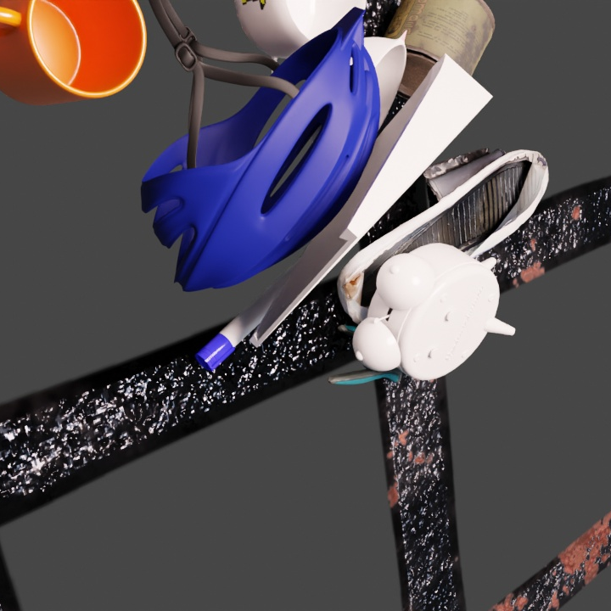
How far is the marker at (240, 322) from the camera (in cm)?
68.7
